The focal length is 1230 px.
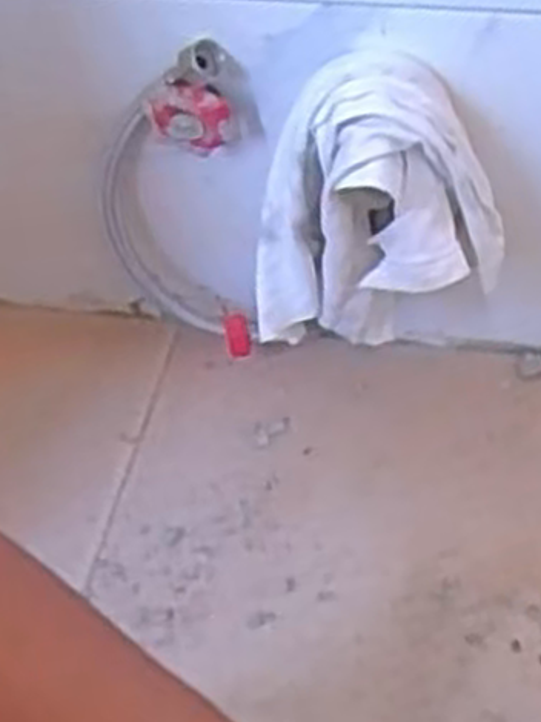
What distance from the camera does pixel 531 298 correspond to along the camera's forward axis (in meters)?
0.781

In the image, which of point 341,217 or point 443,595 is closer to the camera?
point 341,217

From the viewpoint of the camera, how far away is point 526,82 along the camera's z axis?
0.635 meters

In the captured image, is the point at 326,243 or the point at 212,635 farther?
the point at 212,635

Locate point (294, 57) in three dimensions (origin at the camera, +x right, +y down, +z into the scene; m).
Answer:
(0.013, -0.166, 0.658)

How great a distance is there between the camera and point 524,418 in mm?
800

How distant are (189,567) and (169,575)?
0.041 ft

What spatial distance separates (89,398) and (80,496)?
0.239ft

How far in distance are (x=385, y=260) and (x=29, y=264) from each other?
0.321m

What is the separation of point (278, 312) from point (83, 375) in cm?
21.0

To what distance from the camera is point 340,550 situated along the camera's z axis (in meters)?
0.760

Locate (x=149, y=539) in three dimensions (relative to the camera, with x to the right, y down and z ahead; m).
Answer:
(-0.073, 0.108, 0.781)

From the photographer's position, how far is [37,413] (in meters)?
0.864

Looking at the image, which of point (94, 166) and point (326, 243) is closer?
point (326, 243)

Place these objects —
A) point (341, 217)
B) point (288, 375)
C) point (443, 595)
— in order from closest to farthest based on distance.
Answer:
point (341, 217)
point (443, 595)
point (288, 375)

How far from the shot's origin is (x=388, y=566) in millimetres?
749

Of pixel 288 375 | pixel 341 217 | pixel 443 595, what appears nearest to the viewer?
pixel 341 217

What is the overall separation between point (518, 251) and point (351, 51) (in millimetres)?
178

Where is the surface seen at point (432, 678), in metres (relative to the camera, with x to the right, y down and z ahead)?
(0.092, 0.176, 0.707)

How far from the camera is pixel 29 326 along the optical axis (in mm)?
912

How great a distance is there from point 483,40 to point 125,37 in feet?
0.670

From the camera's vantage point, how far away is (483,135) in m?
0.674

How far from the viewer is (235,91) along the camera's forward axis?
2.227 feet
